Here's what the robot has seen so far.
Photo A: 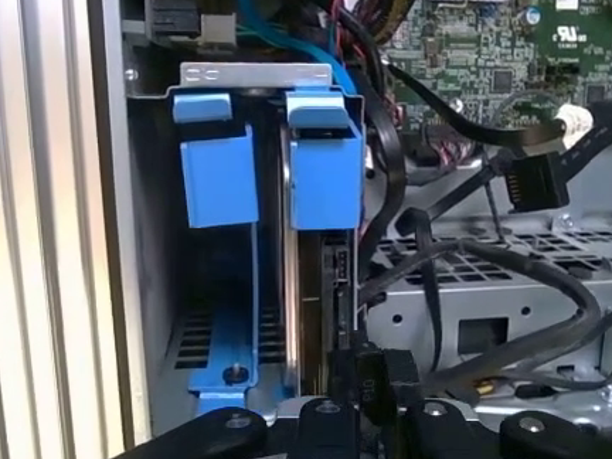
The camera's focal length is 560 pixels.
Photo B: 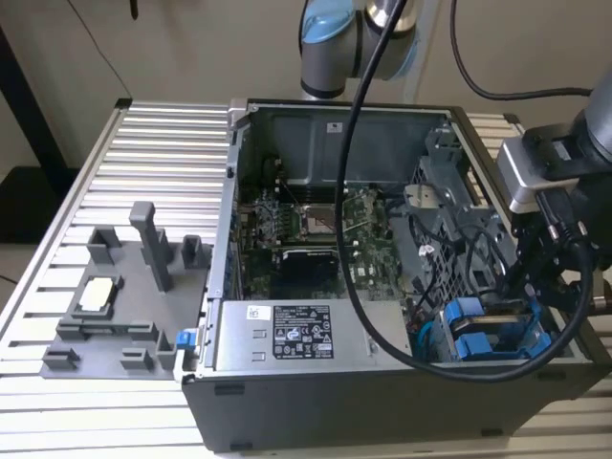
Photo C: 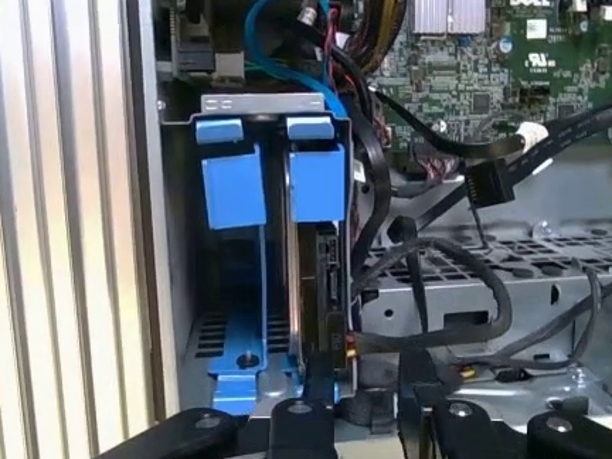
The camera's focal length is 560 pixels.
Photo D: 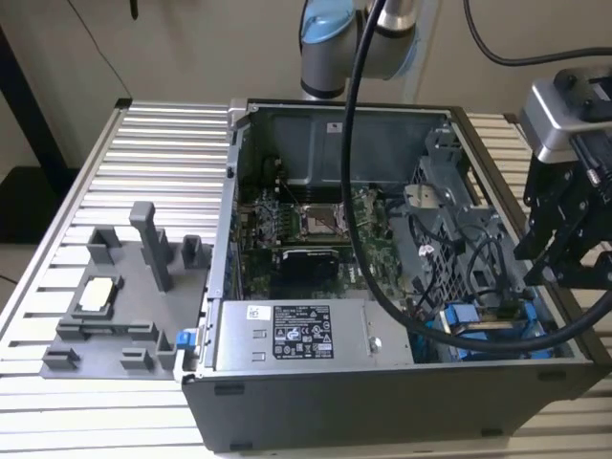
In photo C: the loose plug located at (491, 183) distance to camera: 0.173 m
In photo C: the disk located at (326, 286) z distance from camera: 0.219 m
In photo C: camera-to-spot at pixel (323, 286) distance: 0.219 m
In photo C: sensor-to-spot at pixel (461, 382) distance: 0.267 m
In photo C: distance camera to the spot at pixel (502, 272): 0.300 m
